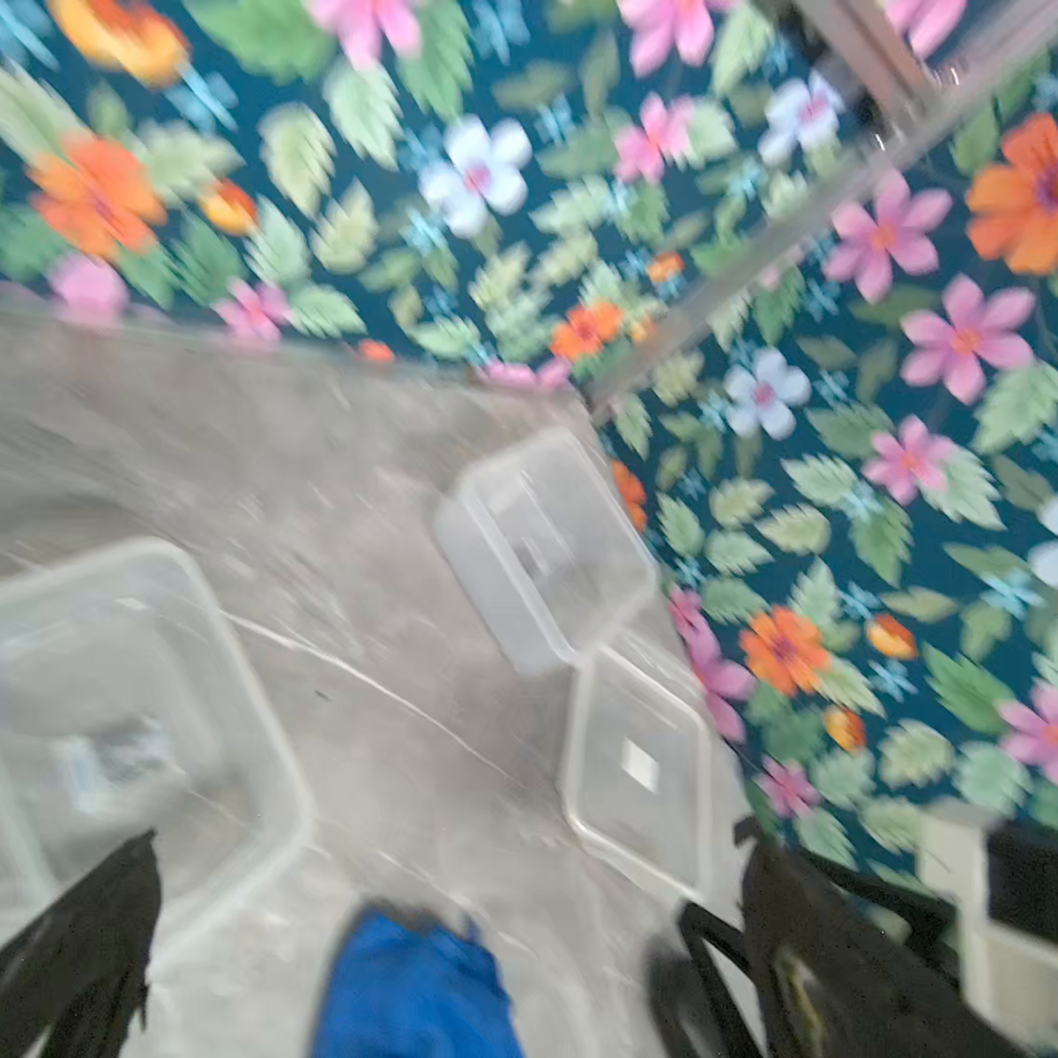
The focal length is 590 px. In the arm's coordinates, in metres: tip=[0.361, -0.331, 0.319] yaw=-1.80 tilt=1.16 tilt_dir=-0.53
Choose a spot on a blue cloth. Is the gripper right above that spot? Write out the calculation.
Blue cloth: at (417, 1001)
Where the gripper would land: (130, 934)
Offset right in the picture: about 0.159 m
Offset up in the picture: about -0.027 m
Picture right, in the arm's axes = (cos(yaw), sin(yaw)) = (cos(-1.80), sin(-1.80)) = (-0.227, -0.974)
Picture up, in the arm's axes = (-sin(yaw), cos(yaw)) = (0.974, -0.227)
Move = offset right * picture right + offset up * picture up = 0.159 * (-0.227, -0.974) + (-0.027) * (0.974, -0.227) = (-0.062, -0.149) m
New position = tip + move = (0.361, -0.331) + (-0.062, -0.149) = (0.299, -0.480) m
Distance to move = sqrt((-0.062)^2 + (-0.149)^2) = 0.161 m
Lined up (within 0.02 m)? 0.161 >= 0.02, so no
